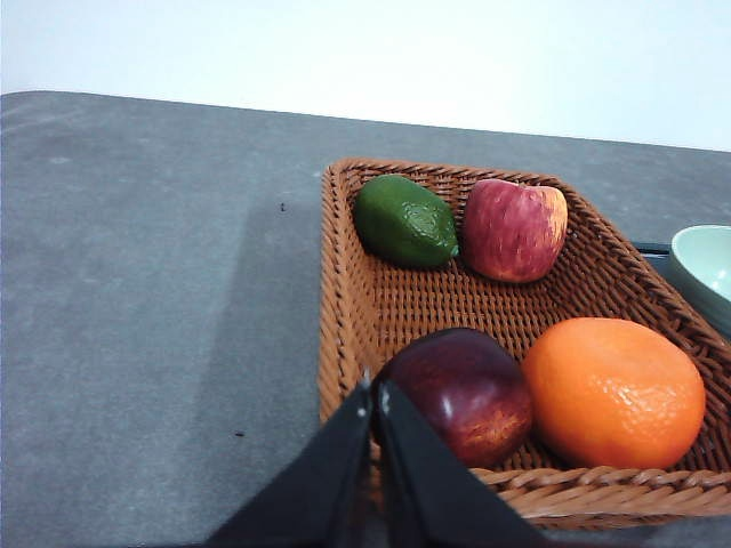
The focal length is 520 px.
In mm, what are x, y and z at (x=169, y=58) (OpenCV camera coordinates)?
(-258, -263, 639)

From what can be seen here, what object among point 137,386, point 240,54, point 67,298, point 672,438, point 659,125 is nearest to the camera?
point 672,438

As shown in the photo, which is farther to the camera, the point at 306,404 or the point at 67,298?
the point at 67,298

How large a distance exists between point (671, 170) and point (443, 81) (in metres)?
0.319

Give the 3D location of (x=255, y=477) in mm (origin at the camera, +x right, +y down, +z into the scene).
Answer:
(-56, 92, 234)

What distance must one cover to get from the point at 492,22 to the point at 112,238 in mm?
518

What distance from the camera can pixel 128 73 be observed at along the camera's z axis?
644 millimetres

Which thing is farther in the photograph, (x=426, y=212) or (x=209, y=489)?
(x=426, y=212)

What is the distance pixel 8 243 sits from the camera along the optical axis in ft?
1.189

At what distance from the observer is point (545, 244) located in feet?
1.117

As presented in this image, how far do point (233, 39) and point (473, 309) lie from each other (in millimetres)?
485

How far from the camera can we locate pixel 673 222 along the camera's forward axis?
0.540 meters

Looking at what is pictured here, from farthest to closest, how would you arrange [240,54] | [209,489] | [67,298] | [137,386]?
[240,54] > [67,298] > [137,386] > [209,489]

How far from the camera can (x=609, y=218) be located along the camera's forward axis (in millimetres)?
529

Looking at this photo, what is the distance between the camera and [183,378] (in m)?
0.279

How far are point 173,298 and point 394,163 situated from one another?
193mm

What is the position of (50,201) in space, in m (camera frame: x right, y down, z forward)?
(-0.264, -0.058, 0.418)

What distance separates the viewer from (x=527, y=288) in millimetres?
378

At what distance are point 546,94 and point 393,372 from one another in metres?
0.616

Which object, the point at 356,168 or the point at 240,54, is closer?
the point at 356,168

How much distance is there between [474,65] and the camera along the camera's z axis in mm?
680

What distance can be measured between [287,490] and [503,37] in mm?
694

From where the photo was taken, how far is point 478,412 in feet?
0.648
